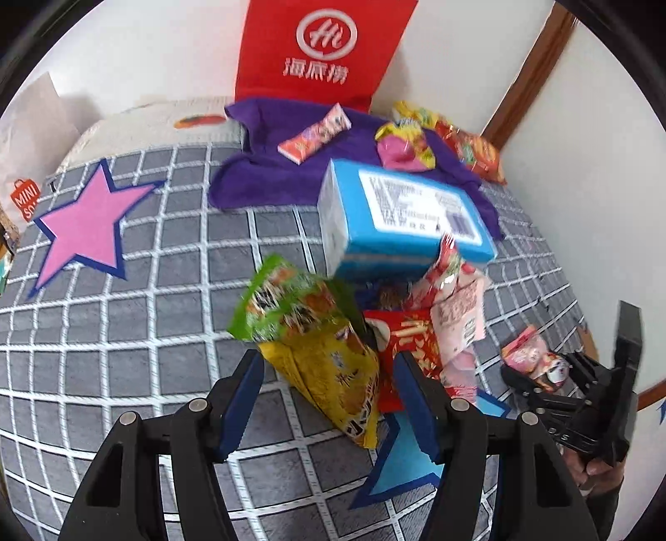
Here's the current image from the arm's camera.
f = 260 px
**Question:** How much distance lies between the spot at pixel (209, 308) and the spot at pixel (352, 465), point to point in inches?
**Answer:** 5.6

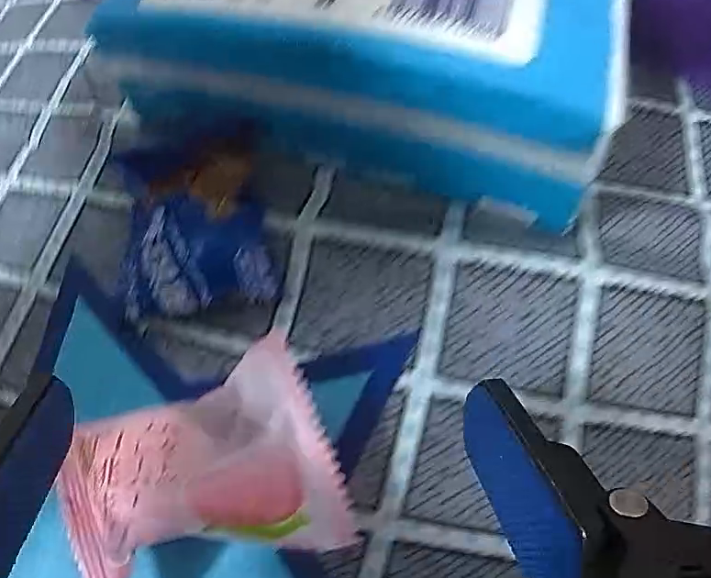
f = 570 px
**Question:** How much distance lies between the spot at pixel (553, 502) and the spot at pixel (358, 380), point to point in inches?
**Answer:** 3.0

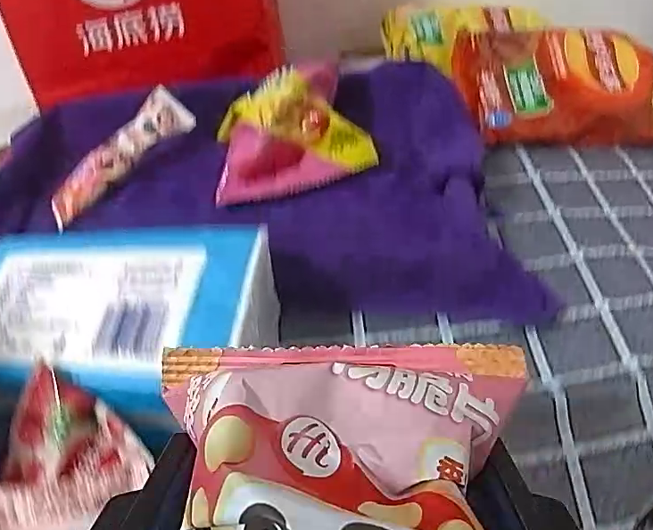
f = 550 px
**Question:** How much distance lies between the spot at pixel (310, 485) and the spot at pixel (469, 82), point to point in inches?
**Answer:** 14.1

